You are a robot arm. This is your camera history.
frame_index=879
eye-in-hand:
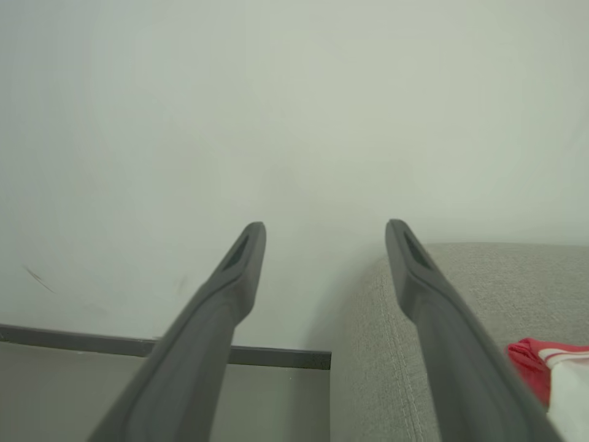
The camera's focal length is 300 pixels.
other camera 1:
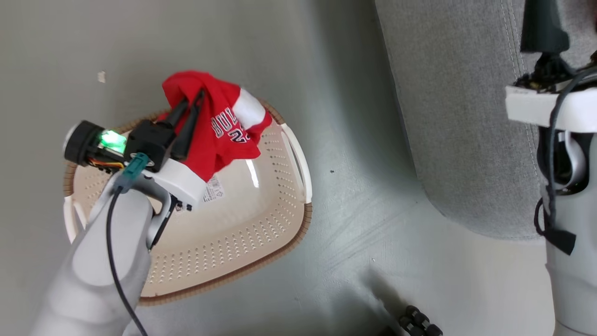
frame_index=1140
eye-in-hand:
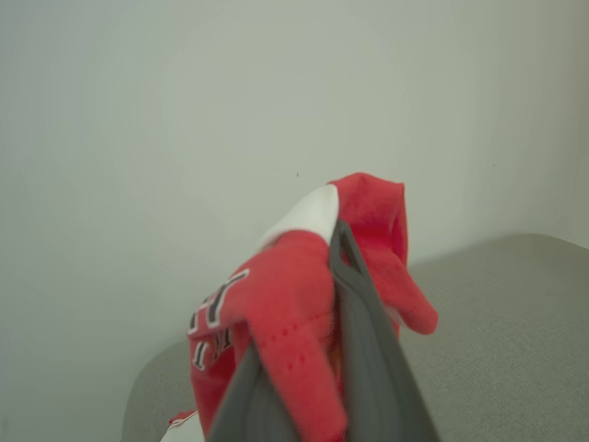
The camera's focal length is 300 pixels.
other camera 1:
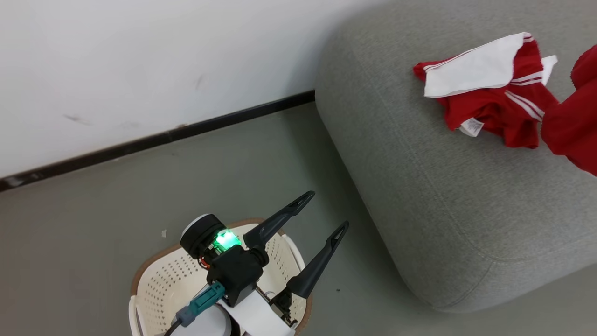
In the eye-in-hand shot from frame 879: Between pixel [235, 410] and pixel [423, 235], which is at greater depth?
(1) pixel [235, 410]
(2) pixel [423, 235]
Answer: (1)
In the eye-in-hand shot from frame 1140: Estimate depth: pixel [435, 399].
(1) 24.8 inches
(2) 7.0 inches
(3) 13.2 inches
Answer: (3)
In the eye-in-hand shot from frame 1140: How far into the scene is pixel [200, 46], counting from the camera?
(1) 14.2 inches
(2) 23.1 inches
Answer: (1)
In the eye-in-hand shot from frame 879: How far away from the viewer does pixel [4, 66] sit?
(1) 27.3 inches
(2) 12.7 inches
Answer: (2)
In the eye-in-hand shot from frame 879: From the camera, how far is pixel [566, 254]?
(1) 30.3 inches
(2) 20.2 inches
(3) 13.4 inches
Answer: (3)
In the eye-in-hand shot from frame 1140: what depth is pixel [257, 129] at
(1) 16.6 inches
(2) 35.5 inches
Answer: (1)
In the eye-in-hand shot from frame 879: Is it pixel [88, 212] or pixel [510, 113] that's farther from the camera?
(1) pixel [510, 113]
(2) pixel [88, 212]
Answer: (2)
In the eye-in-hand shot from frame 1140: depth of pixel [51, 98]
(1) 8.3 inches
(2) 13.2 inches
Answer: (2)
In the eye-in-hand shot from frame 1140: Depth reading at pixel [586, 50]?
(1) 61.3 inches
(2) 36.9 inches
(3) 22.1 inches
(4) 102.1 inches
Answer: (3)
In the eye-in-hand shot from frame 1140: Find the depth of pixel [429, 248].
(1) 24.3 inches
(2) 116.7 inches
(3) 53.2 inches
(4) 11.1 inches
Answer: (1)
